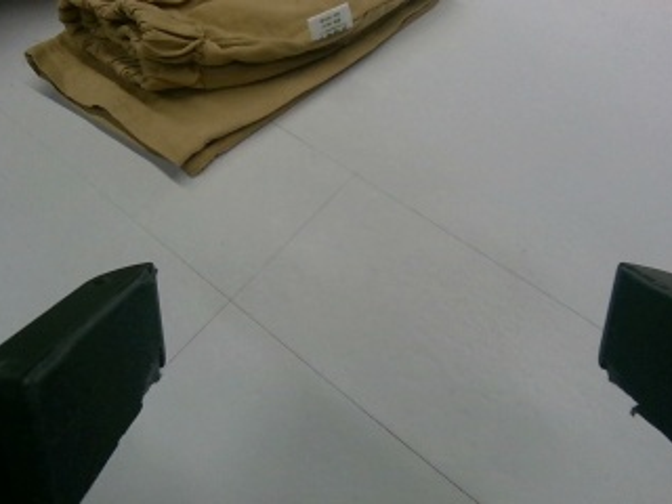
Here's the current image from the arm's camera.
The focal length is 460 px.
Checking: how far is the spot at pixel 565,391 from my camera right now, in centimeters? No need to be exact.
I'd estimate 19cm.
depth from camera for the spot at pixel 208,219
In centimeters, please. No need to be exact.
That's 23cm.
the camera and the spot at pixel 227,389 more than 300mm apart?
no
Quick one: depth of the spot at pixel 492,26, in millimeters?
Around 300mm.
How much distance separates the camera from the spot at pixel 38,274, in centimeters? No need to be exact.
Around 21cm.
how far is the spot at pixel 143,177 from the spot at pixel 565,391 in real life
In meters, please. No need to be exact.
approx 0.23m
